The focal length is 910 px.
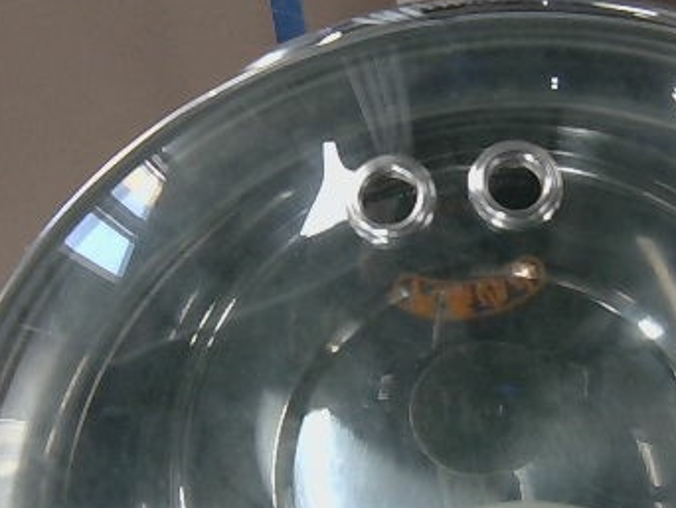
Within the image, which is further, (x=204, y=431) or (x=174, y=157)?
(x=204, y=431)

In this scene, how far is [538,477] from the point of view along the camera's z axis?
252mm

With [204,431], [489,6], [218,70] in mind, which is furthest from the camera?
[218,70]

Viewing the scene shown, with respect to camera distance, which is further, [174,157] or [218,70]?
[218,70]

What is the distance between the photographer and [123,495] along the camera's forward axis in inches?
8.72

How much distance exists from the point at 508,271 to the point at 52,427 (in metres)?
0.119

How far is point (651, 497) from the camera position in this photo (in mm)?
249

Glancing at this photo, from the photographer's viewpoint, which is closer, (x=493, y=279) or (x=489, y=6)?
(x=489, y=6)

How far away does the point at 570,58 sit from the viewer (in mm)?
172

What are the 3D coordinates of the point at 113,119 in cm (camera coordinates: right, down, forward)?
(-7.3, -4.4, 31.5)

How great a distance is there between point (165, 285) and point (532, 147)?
0.086m

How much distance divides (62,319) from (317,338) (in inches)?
3.07

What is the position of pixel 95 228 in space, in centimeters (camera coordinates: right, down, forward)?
(-4.6, -0.5, 18.2)

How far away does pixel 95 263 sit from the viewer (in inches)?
7.35

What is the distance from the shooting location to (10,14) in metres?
0.317

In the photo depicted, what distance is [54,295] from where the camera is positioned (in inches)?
7.27

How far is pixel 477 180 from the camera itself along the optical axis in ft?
0.706

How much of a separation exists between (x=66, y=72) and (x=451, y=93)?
17.5 cm

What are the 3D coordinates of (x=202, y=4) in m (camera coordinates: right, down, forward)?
(-0.043, -0.080, 0.309)

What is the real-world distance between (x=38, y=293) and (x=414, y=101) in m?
0.082

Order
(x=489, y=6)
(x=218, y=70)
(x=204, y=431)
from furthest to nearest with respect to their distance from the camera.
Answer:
(x=218, y=70), (x=204, y=431), (x=489, y=6)

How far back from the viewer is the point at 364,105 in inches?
7.31

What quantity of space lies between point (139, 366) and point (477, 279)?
0.090m
